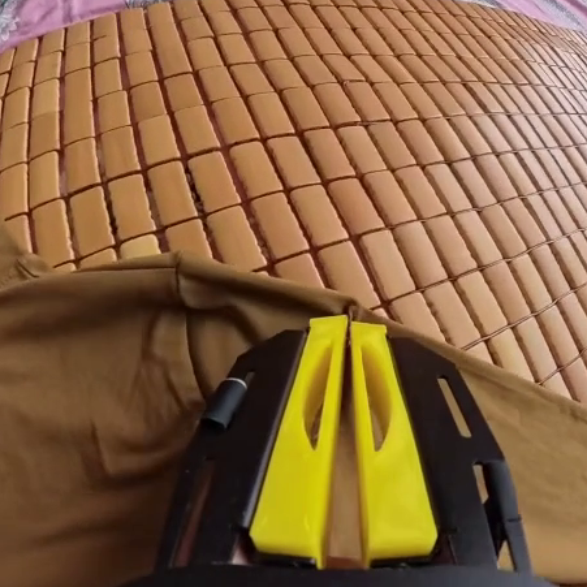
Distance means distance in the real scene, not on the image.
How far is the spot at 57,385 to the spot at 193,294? 3.0in
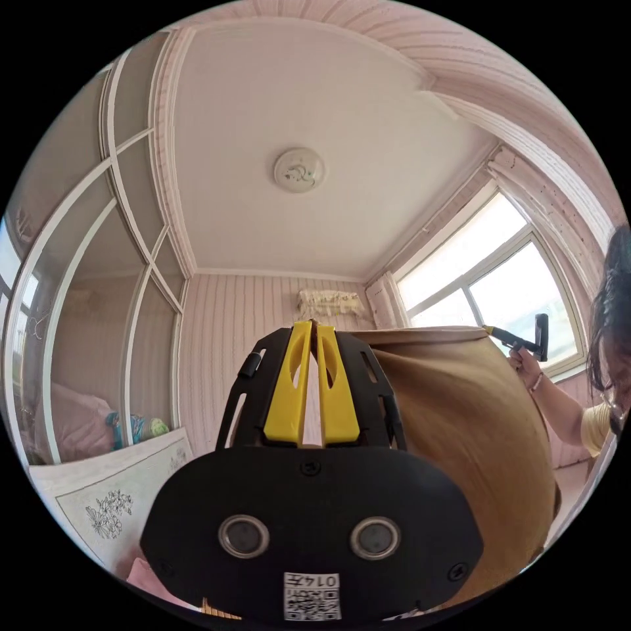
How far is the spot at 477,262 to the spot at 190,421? 135.6in
